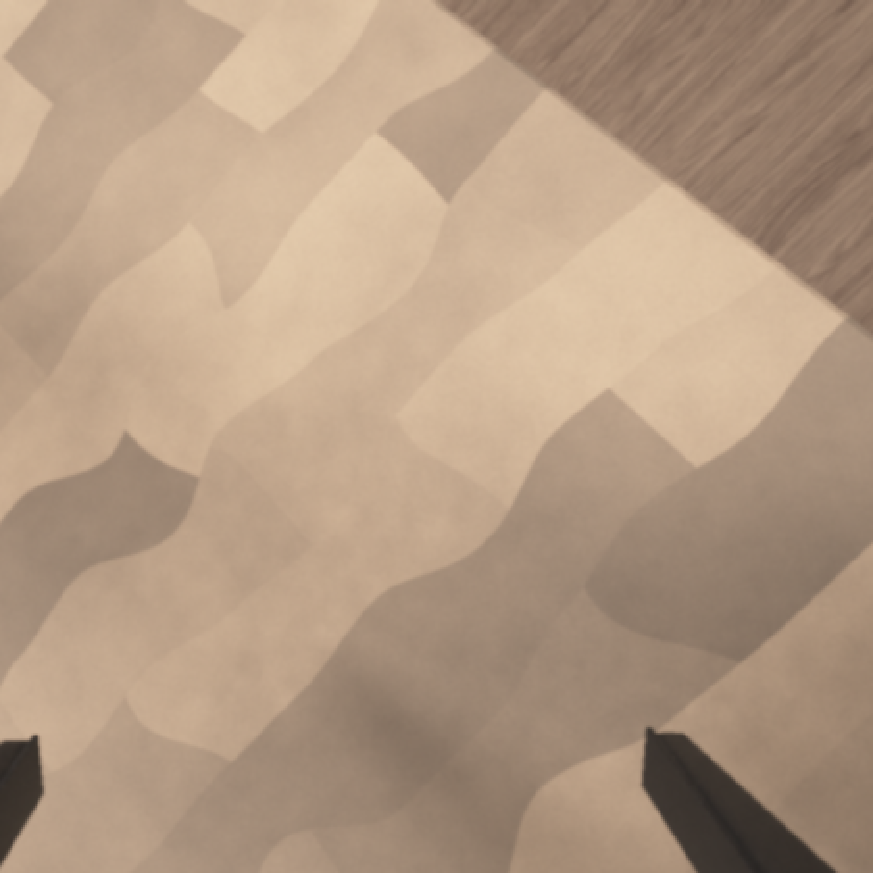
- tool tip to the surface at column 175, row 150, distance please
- About 18.3 centimetres straight-line.
